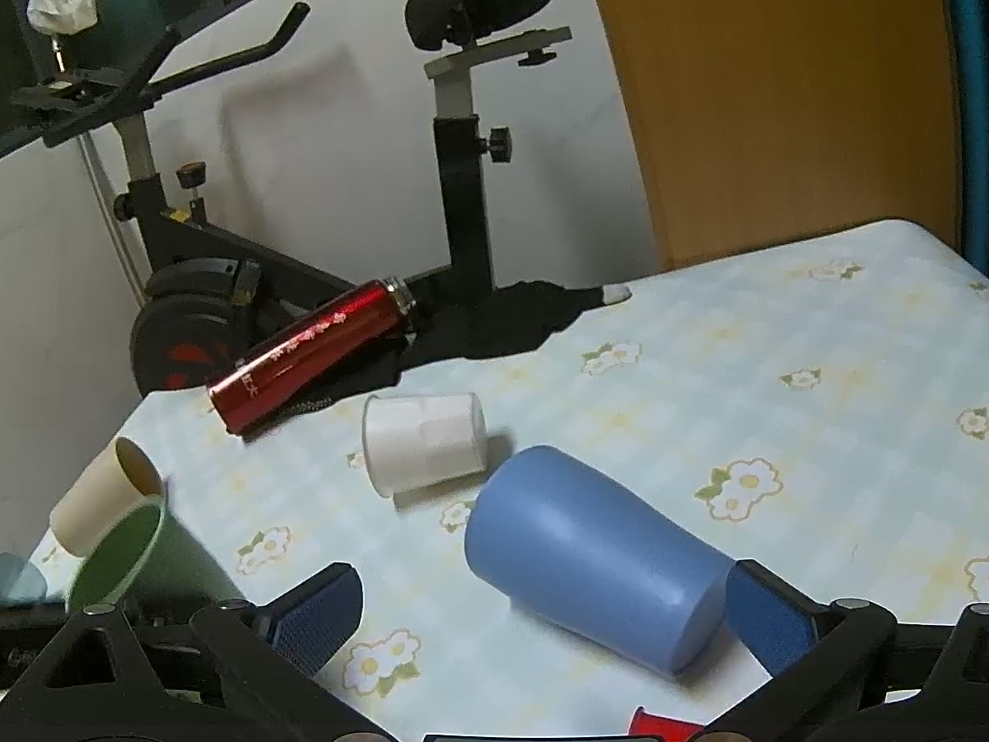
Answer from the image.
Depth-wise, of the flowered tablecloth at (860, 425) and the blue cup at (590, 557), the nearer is the blue cup.
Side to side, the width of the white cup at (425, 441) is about 3 in.
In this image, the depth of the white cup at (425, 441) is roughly 14 in.
